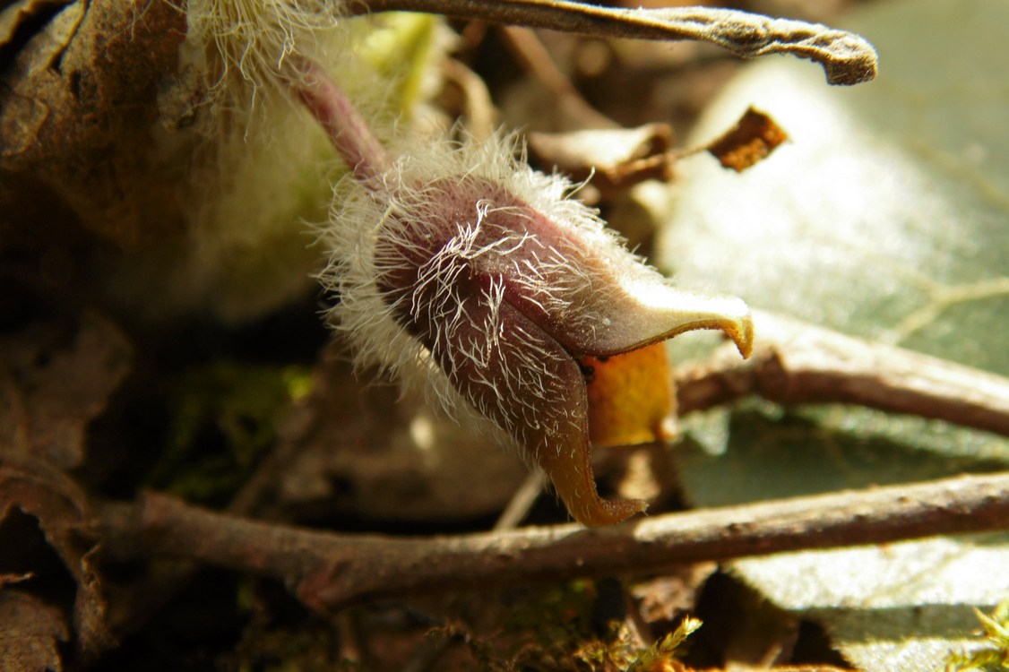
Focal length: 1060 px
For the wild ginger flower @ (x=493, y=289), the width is 1.3 cm.
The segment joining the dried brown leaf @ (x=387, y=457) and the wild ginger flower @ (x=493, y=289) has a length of 2.0 cm.
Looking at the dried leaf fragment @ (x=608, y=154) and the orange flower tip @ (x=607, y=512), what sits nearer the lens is the orange flower tip.
